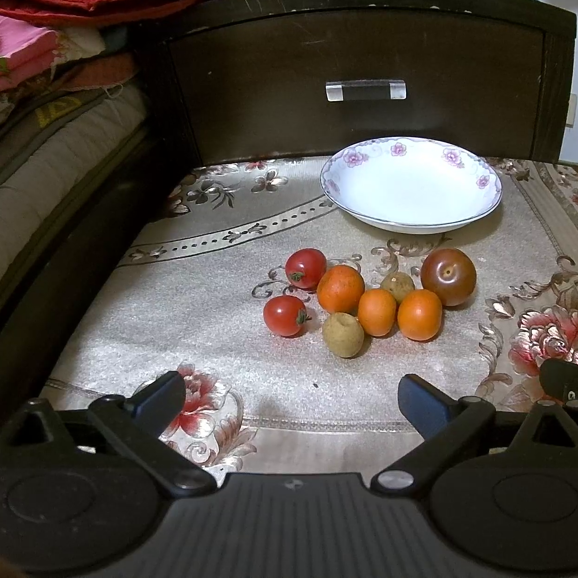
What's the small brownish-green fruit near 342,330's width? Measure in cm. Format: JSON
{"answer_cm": 2.4}
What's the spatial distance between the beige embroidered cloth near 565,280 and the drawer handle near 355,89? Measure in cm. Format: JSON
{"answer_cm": 28.5}
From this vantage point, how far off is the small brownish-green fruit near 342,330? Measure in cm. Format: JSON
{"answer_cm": 21.1}
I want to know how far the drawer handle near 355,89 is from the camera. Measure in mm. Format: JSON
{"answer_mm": 326}
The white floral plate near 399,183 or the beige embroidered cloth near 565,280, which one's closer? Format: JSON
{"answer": "beige embroidered cloth"}
